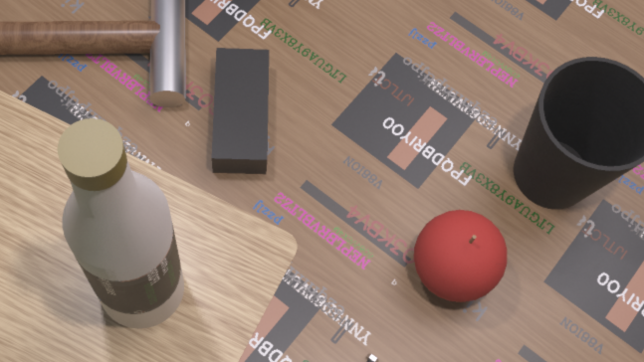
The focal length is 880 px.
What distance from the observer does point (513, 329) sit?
2.061 feet

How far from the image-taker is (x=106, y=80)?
678mm

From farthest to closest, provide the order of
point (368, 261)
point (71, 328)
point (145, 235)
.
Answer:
point (368, 261), point (71, 328), point (145, 235)

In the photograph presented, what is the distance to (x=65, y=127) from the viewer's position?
2.162ft

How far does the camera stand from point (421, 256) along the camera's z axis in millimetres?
600

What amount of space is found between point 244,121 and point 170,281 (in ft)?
0.483

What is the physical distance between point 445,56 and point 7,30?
341 mm

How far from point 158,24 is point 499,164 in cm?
28.2

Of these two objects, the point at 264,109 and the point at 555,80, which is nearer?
the point at 555,80

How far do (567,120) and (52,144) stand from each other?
386mm

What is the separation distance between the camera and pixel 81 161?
1.316ft

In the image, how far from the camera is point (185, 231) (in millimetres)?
635

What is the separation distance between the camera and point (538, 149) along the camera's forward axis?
0.602m

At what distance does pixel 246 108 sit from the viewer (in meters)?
0.649

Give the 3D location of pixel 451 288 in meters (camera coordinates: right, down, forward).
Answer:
(0.087, 0.073, 0.592)

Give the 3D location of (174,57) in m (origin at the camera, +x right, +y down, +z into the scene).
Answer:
(-0.111, -0.094, 0.663)

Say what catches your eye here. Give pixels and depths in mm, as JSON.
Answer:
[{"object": "block", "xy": [241, 111], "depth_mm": 648}, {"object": "hammer", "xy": [53, 38], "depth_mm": 662}, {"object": "bottle", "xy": [118, 228], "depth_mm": 454}, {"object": "cup", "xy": [590, 127], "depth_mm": 659}]

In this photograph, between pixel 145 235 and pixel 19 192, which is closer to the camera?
pixel 145 235
